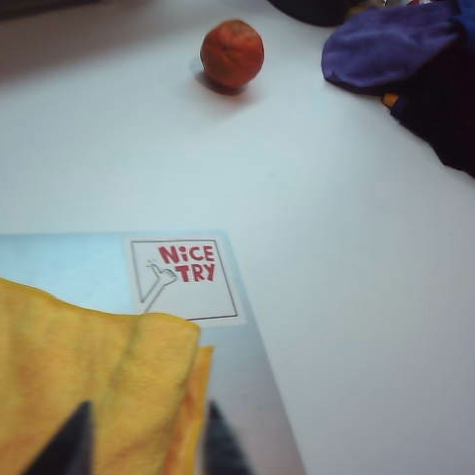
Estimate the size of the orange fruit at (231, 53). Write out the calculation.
Actual size ≈ 7.6 cm
Edge pixels: (209, 31), (255, 77)
Size in pixels = √((255 − 209)² + (77 − 31)²) = 65 px
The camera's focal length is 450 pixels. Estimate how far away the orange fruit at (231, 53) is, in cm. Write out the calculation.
Distance = focal length × actual size / size in pixels = 450 × 7.6 / 65 = 52.6 cm
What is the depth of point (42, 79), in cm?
49.8
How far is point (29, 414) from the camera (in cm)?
26.1
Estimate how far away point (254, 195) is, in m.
0.48
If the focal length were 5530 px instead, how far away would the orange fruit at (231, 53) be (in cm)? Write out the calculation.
Distance = focal length × actual size / size in pixels = 5530 × 7.6 / 65 = 646.6 cm
